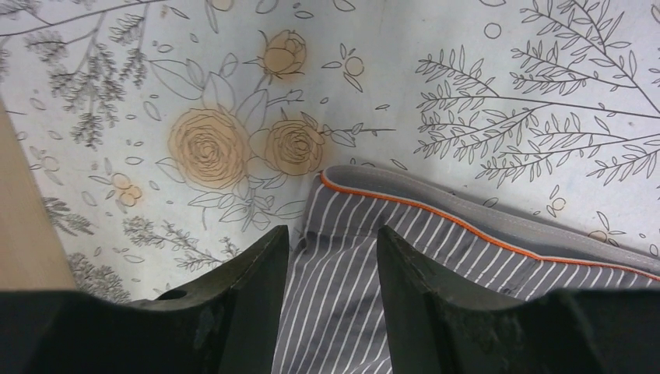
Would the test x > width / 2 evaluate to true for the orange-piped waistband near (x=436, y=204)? Yes.
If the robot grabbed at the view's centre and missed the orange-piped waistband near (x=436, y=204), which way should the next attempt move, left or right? Right.
